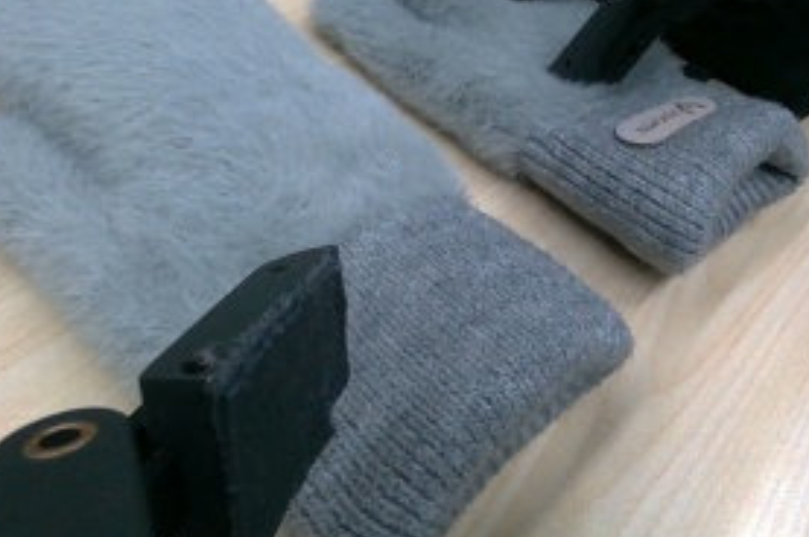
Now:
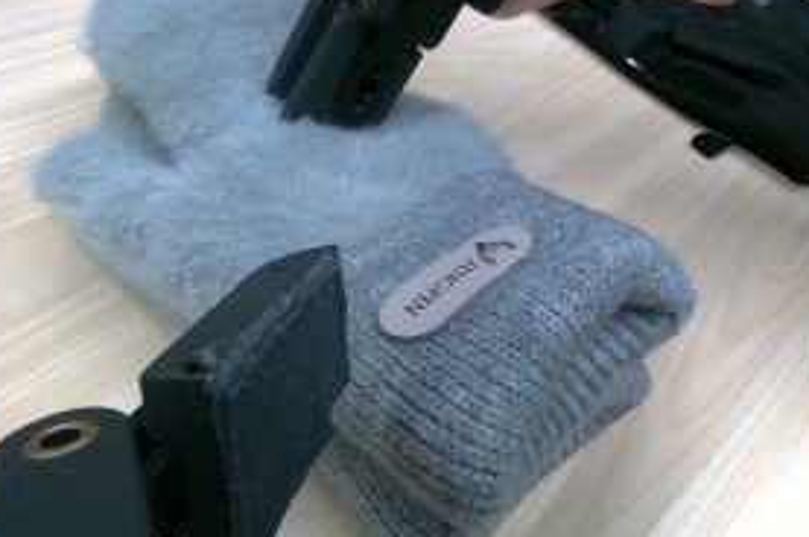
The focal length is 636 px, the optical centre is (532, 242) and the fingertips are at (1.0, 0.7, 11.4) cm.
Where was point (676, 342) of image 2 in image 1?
[657, 296]
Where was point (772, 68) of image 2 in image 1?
out of view
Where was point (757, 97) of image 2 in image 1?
[739, 28]
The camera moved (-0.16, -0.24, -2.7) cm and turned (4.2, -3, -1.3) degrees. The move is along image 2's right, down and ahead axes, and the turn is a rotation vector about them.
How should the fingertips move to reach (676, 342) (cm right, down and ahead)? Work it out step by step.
Match in image 1: (657, 296)
Lens distortion: small
Corrected for the turn = (657, 296) rotated by (-4.2, 3, 1.3) degrees = (691, 348)
Parallax in x = 691 − 676 = 15 px
Pixels from centre = 691 − 532 = 159 px
Depth = (focal length × move right − pixels from centre × move ahead) / parallax = (636 × (-0.16) − 159 × (-2.7)) / 15 = (-101.76 − (-429.3)) / 15 = 327.54 / 15 = 21.8 cm
Right of the camera = (x − centre x) × depth / focal length = (676 − 532) × 21.8 / 636 = 4.9 cm
Down from the camera = (y − centre y) × depth / focal length = (342 − 242) × 21.8 / 636 = 3.4 cm
From the fingertips = (right, down, depth) − fingertips = (4.9, 3.4, 21.8) − (1.0, 0.7, 11.4) = (3.9, 2.7, 10.4) cm
Is that point where the fingertips would close? no
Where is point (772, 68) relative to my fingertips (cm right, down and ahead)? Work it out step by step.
Match in image 1: out of view, so can't triangulate
Depth by eye ≈ 33.3 cm
Right of the camera = (x − centre x) × depth / focal length = (772 − 532) × 33.3 / 636 = 12.6 cm
Down from the camera = (y − centre y) × depth / focal length = (68 − 242) × 33.3 / 636 = -9.1 cm
From the fingertips = (right, down, depth) − fingertips = (12.6, -9.1, 33.3) − (1.0, 0.7, 11.4) = (11.6, -9.8, 21.9) cm
Is that point where the fingertips would close? no
